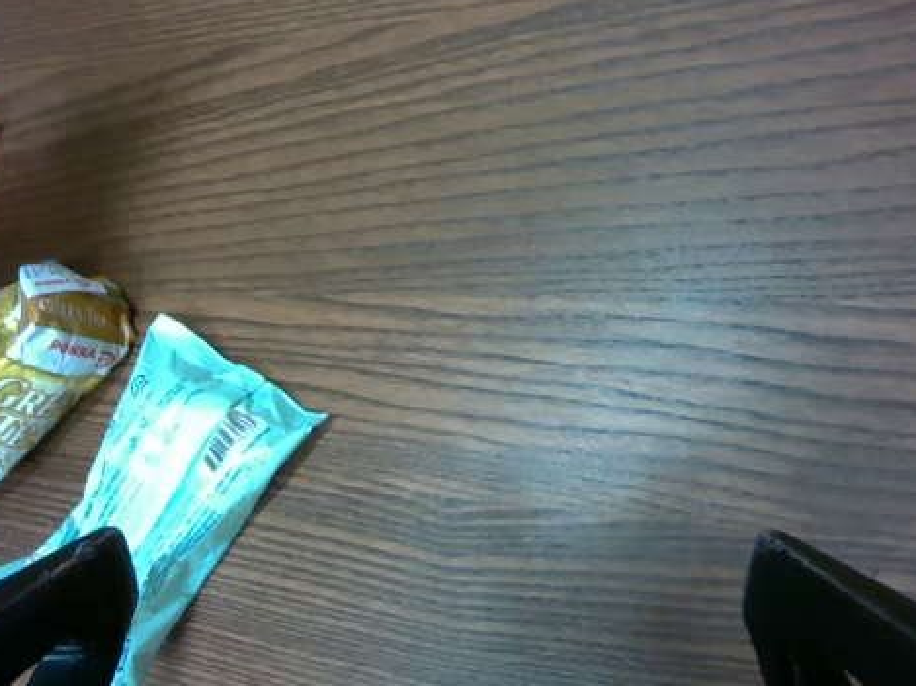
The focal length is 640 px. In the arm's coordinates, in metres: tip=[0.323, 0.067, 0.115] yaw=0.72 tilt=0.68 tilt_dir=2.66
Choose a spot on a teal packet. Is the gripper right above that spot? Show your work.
Teal packet: at (209, 428)
Where the gripper would land: (540, 507)
Offset right in the picture ≈ -0.118 m
Offset up in the picture ≈ 0.026 m
Picture right, in the arm's axes = (cos(yaw), sin(yaw)) = (cos(0.72), sin(0.72)) = (0.752, 0.659)
Picture up, in the arm's axes = (-sin(yaw), cos(yaw)) = (-0.659, 0.752)
Move = offset right × picture right + offset up × picture up = -0.118 × (0.752, 0.659) + 0.026 × (-0.659, 0.752) = (-0.106, -0.058) m
Target = tip + move = (0.323, 0.067) + (-0.106, -0.058) = (0.217, 0.009) m
Length of the move = √((-0.106)² + (-0.058)²) = 0.121 m
Lined up (within 0.02 m)? 0.121 ≥ 0.02, so no
